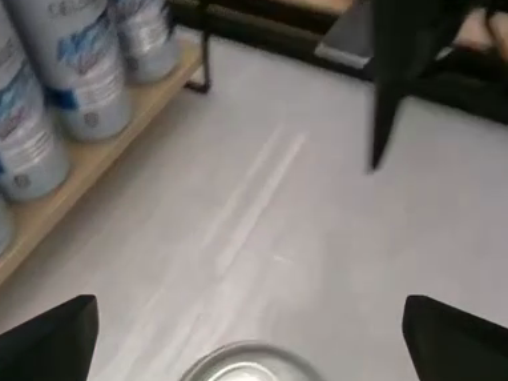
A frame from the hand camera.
Prompt: left shift needed to align gripper with the silver-topped can seen at (148,41)? (Y/N)
Response: Y

Prompt: What lateral offset do the fingertips have to make up to be aligned with the white can seen at (63,20)? Reply in plain English.
Response: Compared with the fingertips, the white can seen at (63,20) sits off to the side by 3.5 in to the left.

Prompt: What advance is still needed to bring the fingertips level with the silver-topped can seen at (148,41)? Reply in plain English.
Response: Projected onto the approach axis, the distance from the fingertips to the silver-topped can seen at (148,41) comes to 9.5 in.

Prompt: Measure how far the silver-topped can seen at (148,41) sits above or below the gripper's centerline in the wrist view. Reply in plain English.
Response: In the end effector frame, the vertical misalignment between the approach axis and the silver-topped can seen at (148,41) is 3.2 in up.

Prompt: Still short of the white can seen at (63,20) after the jaws advance 10 in straight ahead? (Y/N)
Response: N

